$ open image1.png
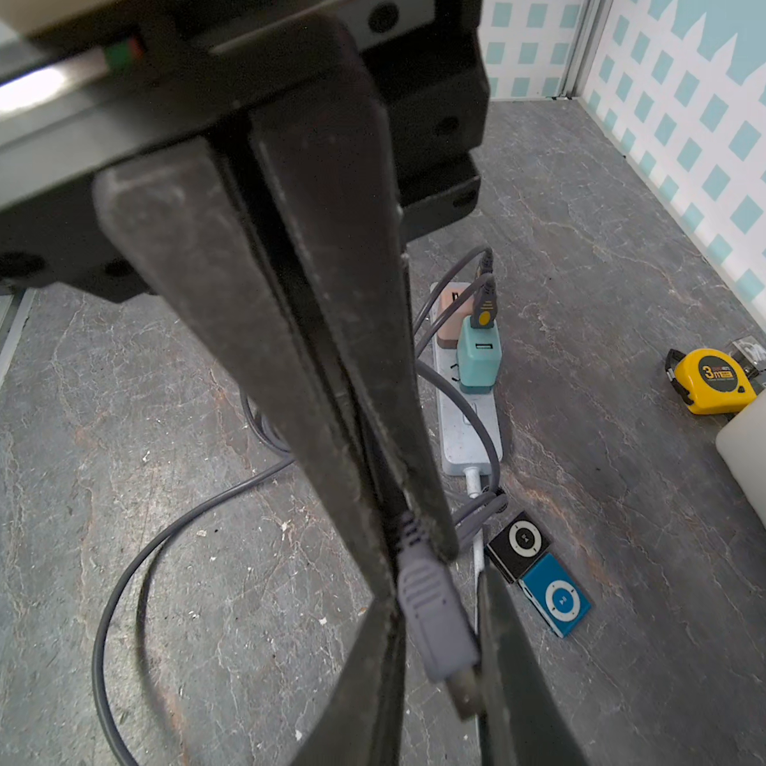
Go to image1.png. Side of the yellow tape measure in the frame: right.
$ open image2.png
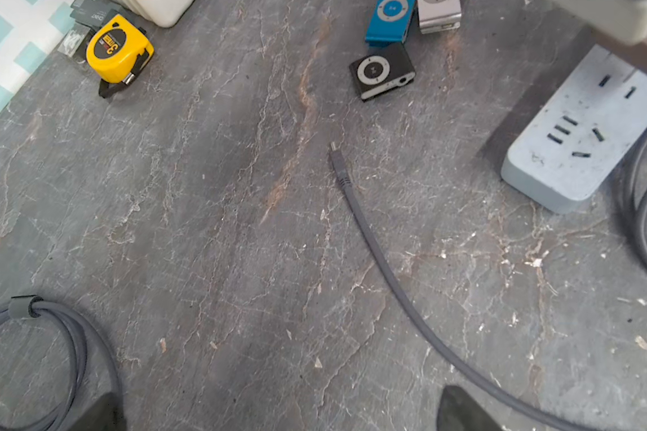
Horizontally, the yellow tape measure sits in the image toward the left.
